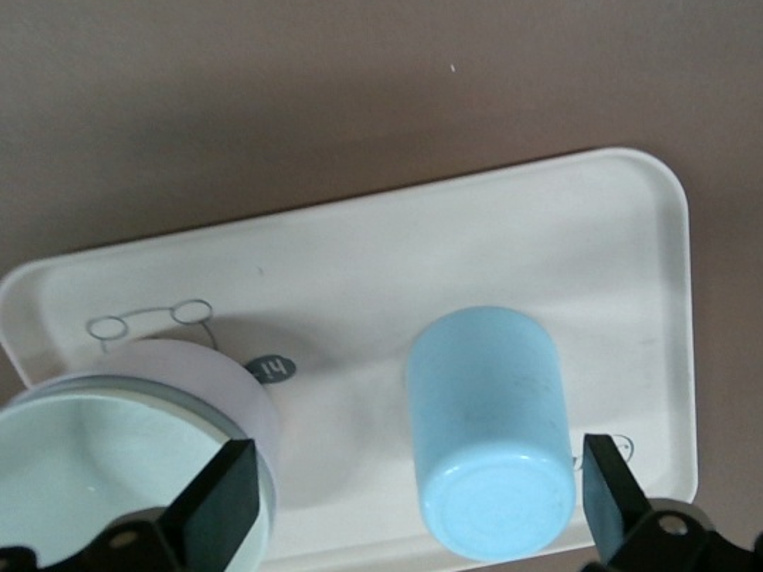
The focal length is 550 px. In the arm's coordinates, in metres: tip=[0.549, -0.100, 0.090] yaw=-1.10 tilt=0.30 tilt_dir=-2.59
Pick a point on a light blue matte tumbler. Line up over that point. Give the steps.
Light blue matte tumbler: at (487, 431)
Spot straight below the gripper: (428, 294)
Gap right in the image ≈ 0.022 m
Gap up in the image ≈ -0.019 m
Image right, in the arm's axes = (cos(yaw), sin(yaw)) = (cos(-1.10), sin(-1.10)) = (0.454, -0.891)
Image up, in the arm's axes = (-sin(yaw), cos(yaw)) = (0.891, 0.454)
Move = gap right * image right + gap up * image up = 0.022 * (0.454, -0.891) + (-0.019) * (0.891, 0.454) = (-0.007, -0.028) m
New position = tip + move = (0.549, -0.100) + (-0.007, -0.028) = (0.542, -0.128) m
Distance to move = sqrt((-0.007)^2 + (-0.028)^2) = 0.029 m
Already lined up (within 0.02 m)? 0.029 >= 0.02, so no
